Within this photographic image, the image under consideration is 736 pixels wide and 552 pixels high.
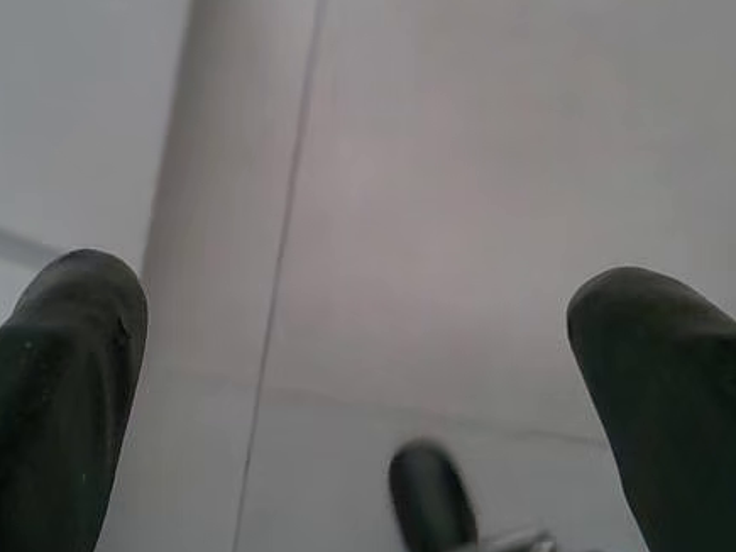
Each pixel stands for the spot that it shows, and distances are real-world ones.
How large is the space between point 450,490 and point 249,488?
7.86 inches

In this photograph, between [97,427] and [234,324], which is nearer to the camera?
[97,427]

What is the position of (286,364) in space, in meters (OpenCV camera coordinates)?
(-0.083, 0.090, 0.695)

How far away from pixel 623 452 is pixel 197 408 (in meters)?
0.642

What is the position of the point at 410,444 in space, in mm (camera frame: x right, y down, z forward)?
(39, 159, 657)

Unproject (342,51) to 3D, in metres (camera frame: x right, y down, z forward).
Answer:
(-0.029, -0.246, 0.755)

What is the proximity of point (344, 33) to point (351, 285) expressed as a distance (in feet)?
0.926

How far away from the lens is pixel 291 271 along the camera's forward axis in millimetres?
710

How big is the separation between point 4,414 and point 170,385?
2.176ft

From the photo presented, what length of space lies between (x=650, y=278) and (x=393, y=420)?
0.602 metres

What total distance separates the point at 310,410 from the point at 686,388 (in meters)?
0.631

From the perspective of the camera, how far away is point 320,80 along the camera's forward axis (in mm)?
749

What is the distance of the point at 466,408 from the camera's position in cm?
68.7

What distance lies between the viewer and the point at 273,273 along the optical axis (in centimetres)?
71.0

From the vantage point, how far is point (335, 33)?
2.490ft

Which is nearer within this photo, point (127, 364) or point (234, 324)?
point (127, 364)

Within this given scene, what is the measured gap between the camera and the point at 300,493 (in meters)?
0.676

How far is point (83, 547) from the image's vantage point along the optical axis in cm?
7.3

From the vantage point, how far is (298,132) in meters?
0.737

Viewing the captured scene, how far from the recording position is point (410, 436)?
68.4 cm
